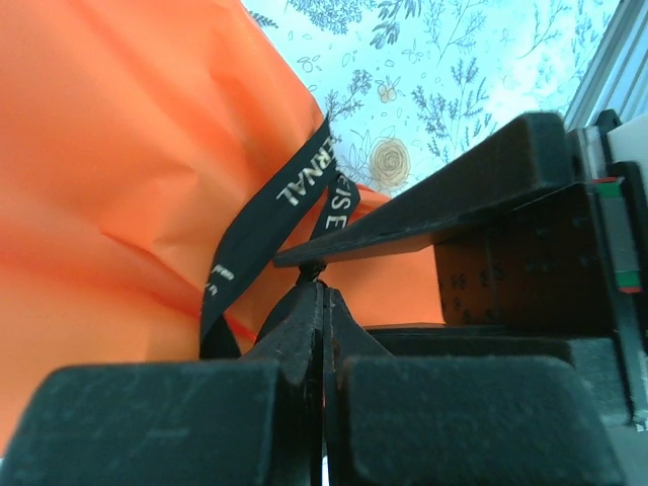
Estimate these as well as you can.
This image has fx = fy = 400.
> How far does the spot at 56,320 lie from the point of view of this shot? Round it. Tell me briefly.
16 centimeters from the camera.
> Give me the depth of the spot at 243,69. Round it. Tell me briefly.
18 centimeters.
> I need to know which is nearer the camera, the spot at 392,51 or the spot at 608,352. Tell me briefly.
Looks like the spot at 608,352.
